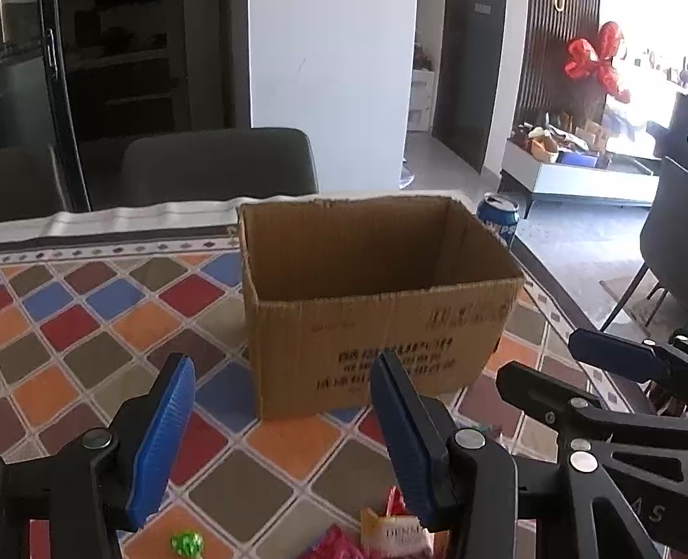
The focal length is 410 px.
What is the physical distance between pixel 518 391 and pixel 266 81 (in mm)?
1365

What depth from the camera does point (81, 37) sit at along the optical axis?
7.957 feet

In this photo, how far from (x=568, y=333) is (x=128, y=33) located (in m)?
3.571

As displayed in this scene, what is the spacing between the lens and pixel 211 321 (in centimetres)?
46.0

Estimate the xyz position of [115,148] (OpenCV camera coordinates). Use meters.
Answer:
(-1.834, -1.064, 2.788)

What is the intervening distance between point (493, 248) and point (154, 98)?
327.5cm

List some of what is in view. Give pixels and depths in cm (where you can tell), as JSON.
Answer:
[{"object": "green lollipop", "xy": [191, 548], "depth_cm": 23.7}, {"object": "open cardboard box", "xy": [373, 298]}, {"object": "blue Pepsi can", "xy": [498, 219], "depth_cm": 52.2}, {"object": "white packet", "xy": [396, 532], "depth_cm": 26.2}]

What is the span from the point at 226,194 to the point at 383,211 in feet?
1.340

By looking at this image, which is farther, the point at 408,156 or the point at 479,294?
the point at 408,156

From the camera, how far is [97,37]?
247.3 centimetres

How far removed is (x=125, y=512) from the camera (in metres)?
0.060

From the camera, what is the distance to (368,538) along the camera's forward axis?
26.8 centimetres

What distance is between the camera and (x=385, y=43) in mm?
1277

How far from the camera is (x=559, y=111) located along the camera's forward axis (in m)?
2.347

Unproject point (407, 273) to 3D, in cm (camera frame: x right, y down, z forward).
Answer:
(7.6, -0.7, 47.6)

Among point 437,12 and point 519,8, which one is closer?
point 519,8

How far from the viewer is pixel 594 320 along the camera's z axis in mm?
1652

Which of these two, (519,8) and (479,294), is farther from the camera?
(519,8)
